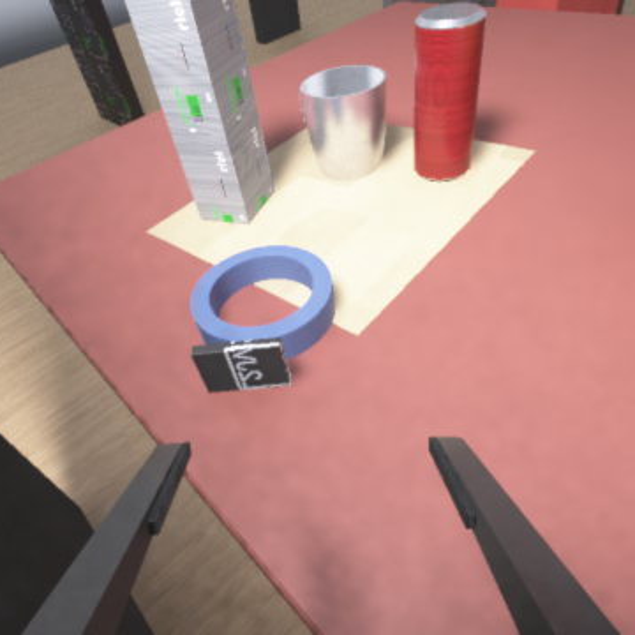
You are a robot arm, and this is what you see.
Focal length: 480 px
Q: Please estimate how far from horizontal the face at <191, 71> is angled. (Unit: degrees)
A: Around 90 degrees.
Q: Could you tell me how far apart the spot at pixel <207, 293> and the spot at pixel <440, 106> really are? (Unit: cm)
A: Around 24.7 centimetres.
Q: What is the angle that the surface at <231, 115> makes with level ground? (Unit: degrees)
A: Around 90 degrees.
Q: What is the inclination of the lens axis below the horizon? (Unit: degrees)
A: Around 44 degrees.
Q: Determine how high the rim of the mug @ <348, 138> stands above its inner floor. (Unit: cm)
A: Around 7.9 centimetres.
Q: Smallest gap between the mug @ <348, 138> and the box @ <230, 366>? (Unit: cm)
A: Around 23.9 centimetres.
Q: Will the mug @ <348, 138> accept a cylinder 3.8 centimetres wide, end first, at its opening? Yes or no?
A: Yes.
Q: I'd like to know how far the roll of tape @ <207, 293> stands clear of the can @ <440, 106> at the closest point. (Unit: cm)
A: Around 16.0 centimetres.
